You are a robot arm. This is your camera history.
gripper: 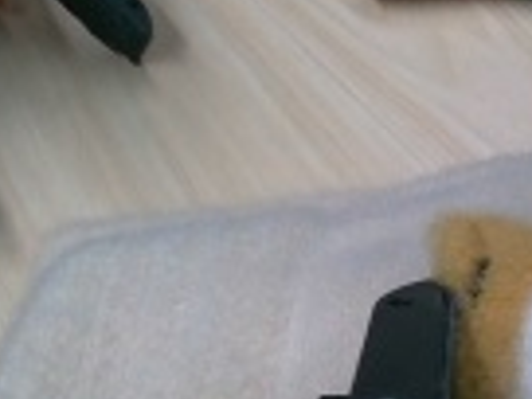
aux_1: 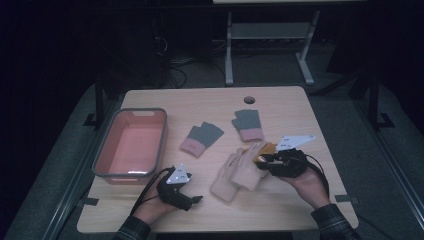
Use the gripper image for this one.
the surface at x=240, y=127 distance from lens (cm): 28.0
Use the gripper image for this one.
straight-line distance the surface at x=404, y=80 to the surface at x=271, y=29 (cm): 5.6
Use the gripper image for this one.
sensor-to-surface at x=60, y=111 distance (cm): 30.6
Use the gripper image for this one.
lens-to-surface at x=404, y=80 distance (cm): 27.5
